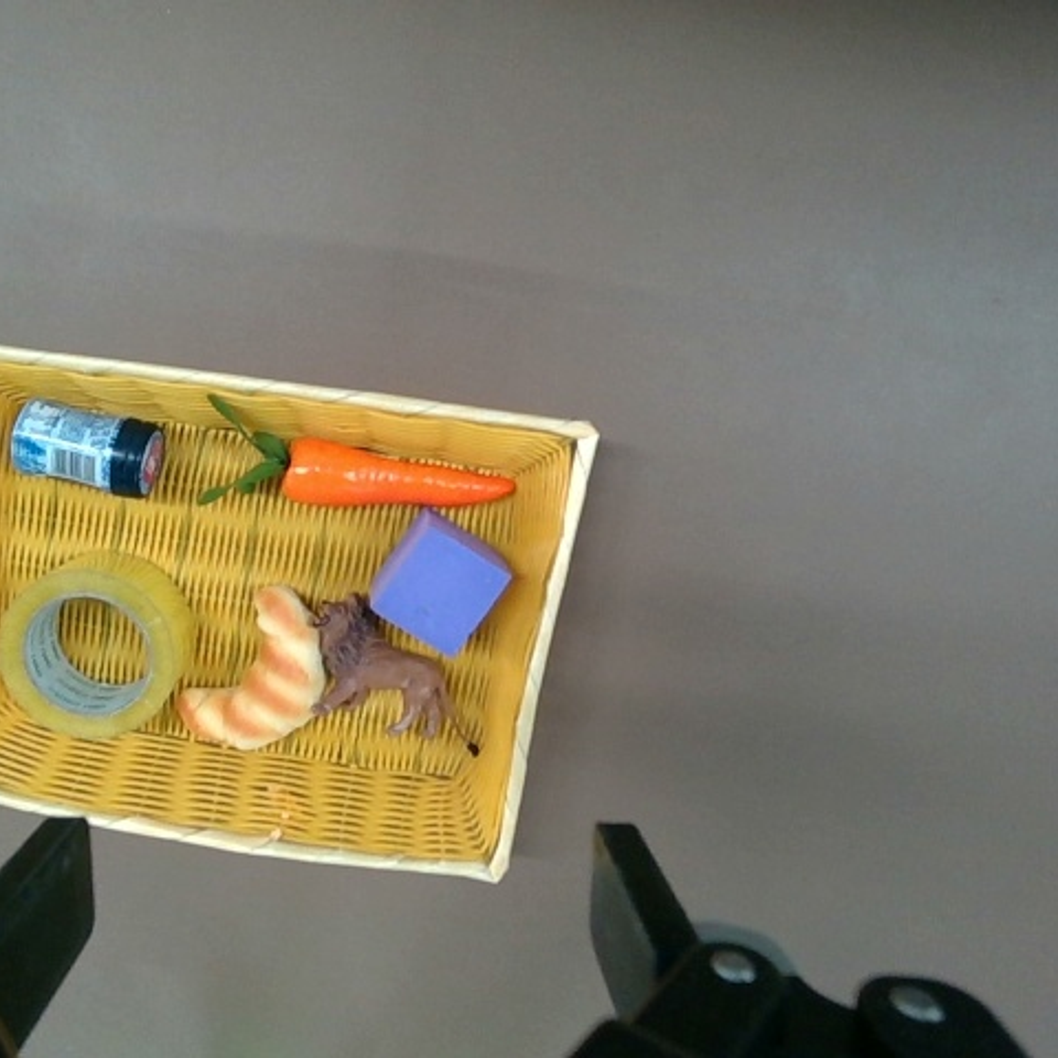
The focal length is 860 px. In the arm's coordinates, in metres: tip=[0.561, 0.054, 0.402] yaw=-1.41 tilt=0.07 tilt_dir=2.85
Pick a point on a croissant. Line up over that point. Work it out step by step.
Croissant: at (252, 715)
Where the gripper would land: (401, 518)
Offset right in the image ≈ -0.097 m
Offset up in the image ≈ -0.123 m
Image right, in the arm's axes = (cos(yaw), sin(yaw)) = (cos(-1.41), sin(-1.41)) = (0.160, -0.987)
Image up, in the arm's axes = (-sin(yaw), cos(yaw)) = (0.987, 0.160)
Move = offset right × image right + offset up × image up = -0.097 × (0.160, -0.987) + (-0.123) × (0.987, 0.160) = (-0.137, 0.076) m
Target = tip + move = (0.561, 0.054) + (-0.137, 0.076) = (0.424, 0.130) m
Distance to move = √((-0.137)² + 0.076²) = 0.157 m
Lined up already (within 0.02 m)? 0.157 ≥ 0.02, so no
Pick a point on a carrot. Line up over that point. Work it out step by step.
Carrot: at (325, 472)
Where the gripper would land: (401, 518)
Offset right in the image ≈ -0.045 m
Offset up in the image ≈ 0.034 m
Image right, in the arm's axes = (cos(yaw), sin(yaw)) = (cos(-1.41), sin(-1.41)) = (0.160, -0.987)
Image up, in the arm's axes = (-sin(yaw), cos(yaw)) = (0.987, 0.160)
Move = offset right × image right + offset up × image up = -0.045 × (0.160, -0.987) + 0.034 × (0.987, 0.160) = (0.026, 0.050) m
Target = tip + move = (0.561, 0.054) + (0.026, 0.050) = (0.587, 0.104) m
Distance to move = √(0.026² + 0.050²) = 0.056 m
Lined up already (within 0.02 m)? 0.056 ≥ 0.02, so no
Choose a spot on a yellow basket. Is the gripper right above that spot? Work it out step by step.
Yellow basket: at (344, 792)
Where the gripper would land: (401, 518)
Offset right in the image ≈ -0.040 m
Offset up in the image ≈ -0.182 m
Image right, in the arm's axes = (cos(yaw), sin(yaw)) = (cos(-1.41), sin(-1.41)) = (0.160, -0.987)
Image up, in the arm's axes = (-sin(yaw), cos(yaw)) = (0.987, 0.160)
Move = offset right × image right + offset up × image up = -0.040 × (0.160, -0.987) + (-0.182) × (0.987, 0.160) = (-0.186, 0.010) m
Target = tip + move = (0.561, 0.054) + (-0.186, 0.010) = (0.375, 0.064) m
Distance to move = √((-0.186)² + 0.010²) = 0.186 m
Lined up (within 0.02 m)? 0.186 ≥ 0.02, so no
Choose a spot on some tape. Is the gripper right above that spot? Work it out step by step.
Tape: at (84, 706)
Where the gripper would land: (401, 518)
Offset right in the image ≈ -0.203 m
Offset up in the image ≈ -0.115 m
Image right, in the arm's axes = (cos(yaw), sin(yaw)) = (cos(-1.41), sin(-1.41)) = (0.160, -0.987)
Image up, in the arm's axes = (-sin(yaw), cos(yaw)) = (0.987, 0.160)
Move = offset right × image right + offset up × image up = -0.203 × (0.160, -0.987) + (-0.115) × (0.987, 0.160) = (-0.146, 0.182) m
Target = tip + move = (0.561, 0.054) + (-0.146, 0.182) = (0.415, 0.236) m
Distance to move = √((-0.146)² + 0.182²) = 0.233 m
Lined up (within 0.02 m)? 0.233 ≥ 0.02, so no
